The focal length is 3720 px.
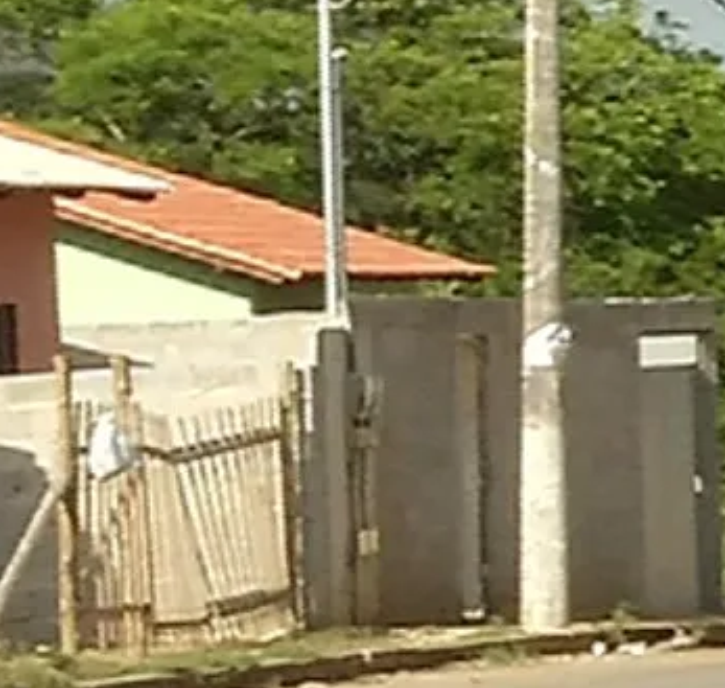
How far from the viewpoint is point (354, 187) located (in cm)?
5738

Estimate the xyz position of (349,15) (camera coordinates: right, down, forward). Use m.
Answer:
(-0.20, -5.20, 59.19)

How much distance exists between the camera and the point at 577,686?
2387cm

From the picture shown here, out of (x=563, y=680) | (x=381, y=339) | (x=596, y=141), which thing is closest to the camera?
(x=563, y=680)

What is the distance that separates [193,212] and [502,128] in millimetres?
12542

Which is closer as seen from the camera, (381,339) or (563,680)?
(563,680)

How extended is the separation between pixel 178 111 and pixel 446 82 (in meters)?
4.94

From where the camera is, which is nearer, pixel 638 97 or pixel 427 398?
pixel 427 398

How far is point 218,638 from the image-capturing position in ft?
85.8

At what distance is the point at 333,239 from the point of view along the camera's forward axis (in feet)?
105

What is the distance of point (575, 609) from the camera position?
31.2 metres

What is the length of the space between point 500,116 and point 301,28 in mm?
4175

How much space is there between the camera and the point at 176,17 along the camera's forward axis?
56.5 meters

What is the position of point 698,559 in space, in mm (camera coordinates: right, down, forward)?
(3000, 1918, 33087)

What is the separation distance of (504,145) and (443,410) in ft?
83.0

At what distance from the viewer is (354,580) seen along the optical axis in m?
28.1

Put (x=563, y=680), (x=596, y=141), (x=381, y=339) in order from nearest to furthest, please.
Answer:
(x=563, y=680) < (x=381, y=339) < (x=596, y=141)

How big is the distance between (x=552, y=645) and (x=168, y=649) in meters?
3.82

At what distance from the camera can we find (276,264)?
40.9 m

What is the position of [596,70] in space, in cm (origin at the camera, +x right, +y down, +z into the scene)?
(347, -406, 5530)

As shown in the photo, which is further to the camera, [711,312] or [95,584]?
[711,312]

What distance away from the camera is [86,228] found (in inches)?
1677

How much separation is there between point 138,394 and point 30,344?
191 inches
